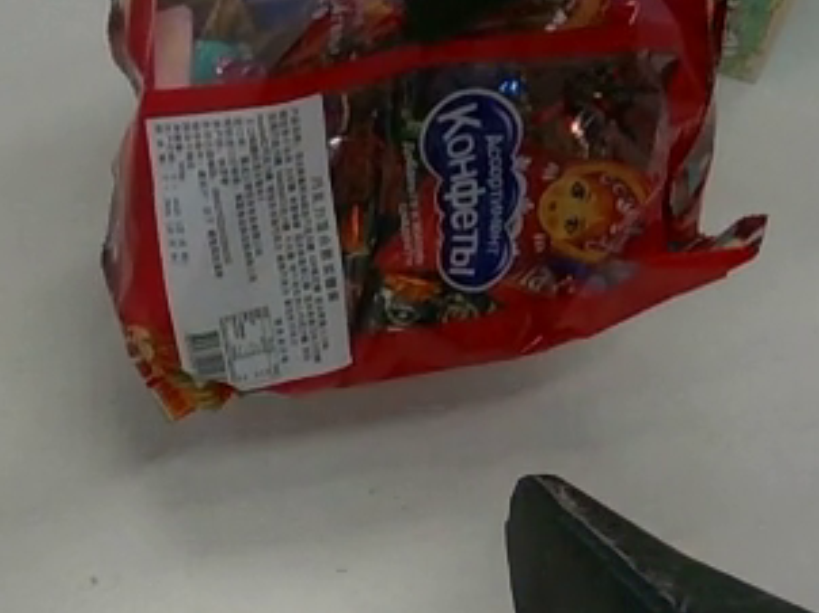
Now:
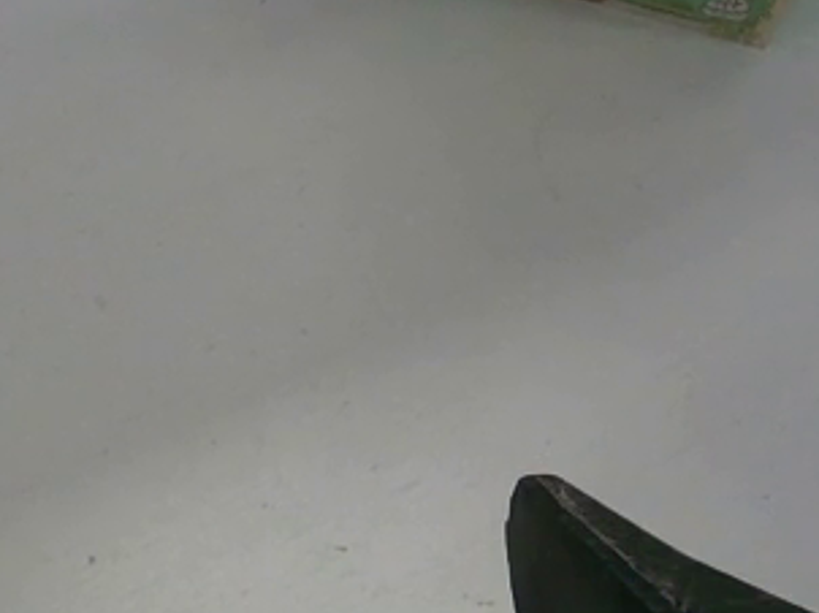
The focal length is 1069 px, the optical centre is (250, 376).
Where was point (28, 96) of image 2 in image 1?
[34, 125]
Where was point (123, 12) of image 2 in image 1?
hidden
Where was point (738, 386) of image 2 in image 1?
[732, 412]
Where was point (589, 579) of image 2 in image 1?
on the gripper
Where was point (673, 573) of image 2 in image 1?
on the gripper
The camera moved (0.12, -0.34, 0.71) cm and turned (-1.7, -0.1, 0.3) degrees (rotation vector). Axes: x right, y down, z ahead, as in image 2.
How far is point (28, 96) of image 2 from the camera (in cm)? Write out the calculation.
In image 1: (34, 125)
Lens distortion: small
Without the rotation = (34, 125) rotated by (1.7, 0.1, -0.3) degrees = (33, 93)
Shift in x = 33 - 28 = 5 px, too small to triangulate
Depth by eye ≈ 52.9 cm
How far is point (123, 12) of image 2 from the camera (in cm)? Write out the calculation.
In image 1: hidden, so can't triangulate
Depth by eye ≈ 56.1 cm
